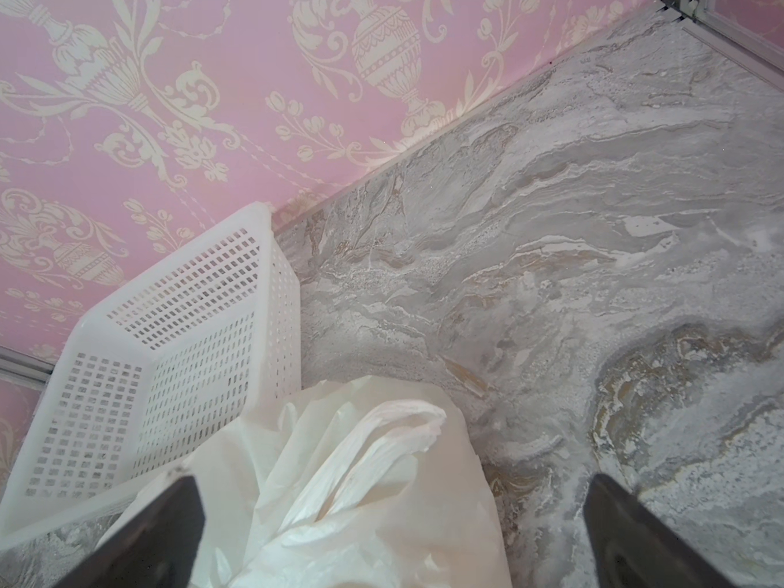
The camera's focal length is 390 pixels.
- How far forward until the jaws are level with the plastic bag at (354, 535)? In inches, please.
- Estimated 2.1 inches.
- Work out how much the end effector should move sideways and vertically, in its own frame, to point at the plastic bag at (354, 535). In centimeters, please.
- The gripper should go 1.6 centimeters left and 10.4 centimeters down.
